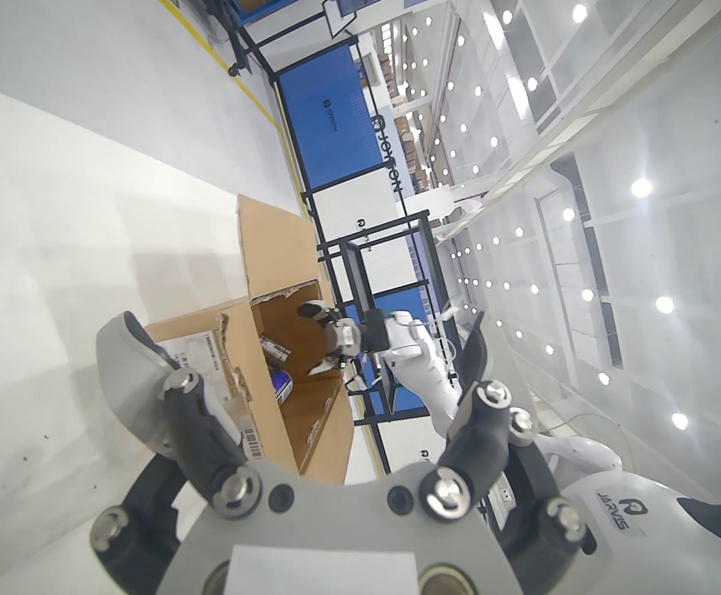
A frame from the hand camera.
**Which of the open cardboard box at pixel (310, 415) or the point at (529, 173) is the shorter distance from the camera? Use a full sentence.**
Between the open cardboard box at pixel (310, 415) and the point at (529, 173), the one closer to the camera is the open cardboard box at pixel (310, 415).

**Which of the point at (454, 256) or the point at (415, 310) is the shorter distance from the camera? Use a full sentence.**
Between the point at (454, 256) and the point at (415, 310), the one closer to the camera is the point at (415, 310).

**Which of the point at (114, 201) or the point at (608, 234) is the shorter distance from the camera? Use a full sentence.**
Between the point at (114, 201) and the point at (608, 234), the one closer to the camera is the point at (114, 201).

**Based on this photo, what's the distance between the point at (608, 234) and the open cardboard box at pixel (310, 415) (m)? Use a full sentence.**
A string stretched from the point at (608, 234) to the open cardboard box at pixel (310, 415) would measure 5.48 m.

